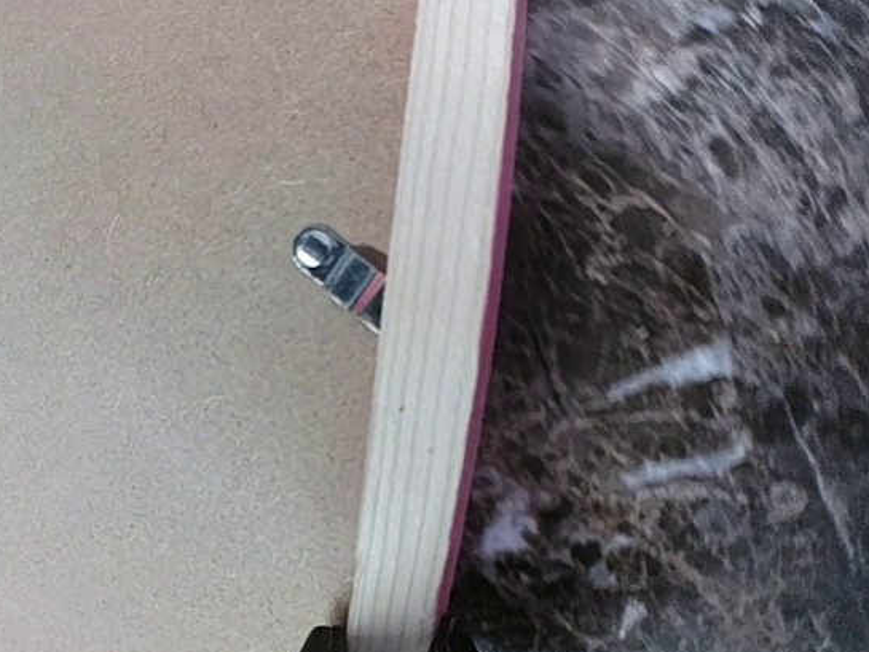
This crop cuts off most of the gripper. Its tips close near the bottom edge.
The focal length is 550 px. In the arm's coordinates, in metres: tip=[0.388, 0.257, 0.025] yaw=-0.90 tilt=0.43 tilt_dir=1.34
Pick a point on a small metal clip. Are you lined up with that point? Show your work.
Small metal clip: pixel (327, 259)
Spot straight below the gripper: (387, 648)
Error right in the image ~ -0.009 m
Error up in the image ~ 0.069 m
Image right, in the arm's axes = (cos(yaw), sin(yaw)) = (cos(-0.90), sin(-0.90)) = (0.622, -0.783)
Image up, in the arm's axes = (-sin(yaw), cos(yaw)) = (0.783, 0.622)
Move = error right * image right + error up * image up = -0.009 * (0.622, -0.783) + 0.069 * (0.783, 0.622) = (0.048, 0.050) m
New position = tip + move = (0.388, 0.257) + (0.048, 0.050) = (0.436, 0.307) m
Distance to move = sqrt(0.048**2 + 0.050**2) = 0.069 m
Lined up (within 0.02 m)? 0.069 >= 0.02, so no
